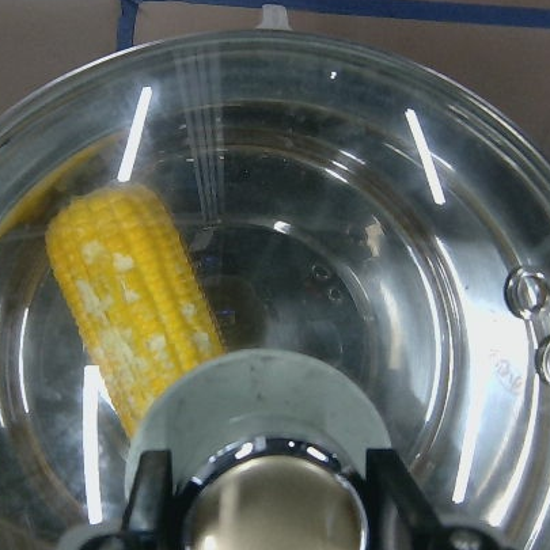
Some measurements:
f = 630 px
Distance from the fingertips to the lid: five inches.
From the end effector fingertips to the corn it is four inches.
